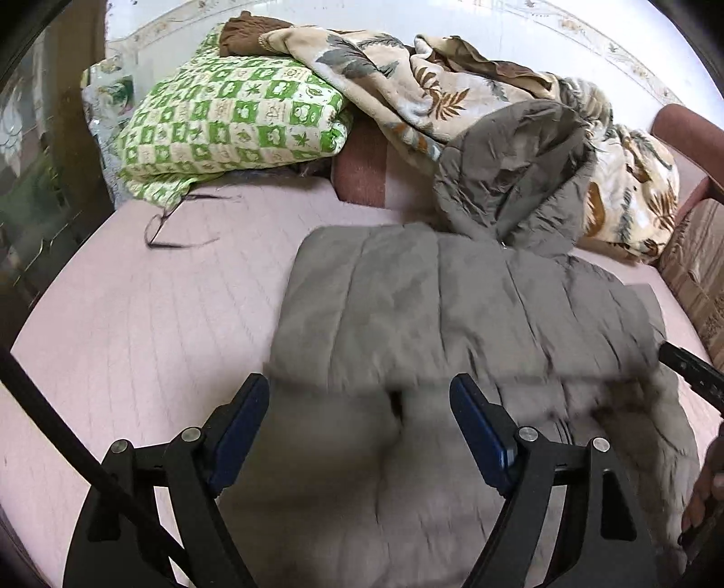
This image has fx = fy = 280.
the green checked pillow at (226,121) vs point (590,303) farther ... the green checked pillow at (226,121)
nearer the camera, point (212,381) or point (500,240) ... point (212,381)
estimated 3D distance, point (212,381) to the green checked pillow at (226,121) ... 15 inches
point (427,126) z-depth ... 14 inches
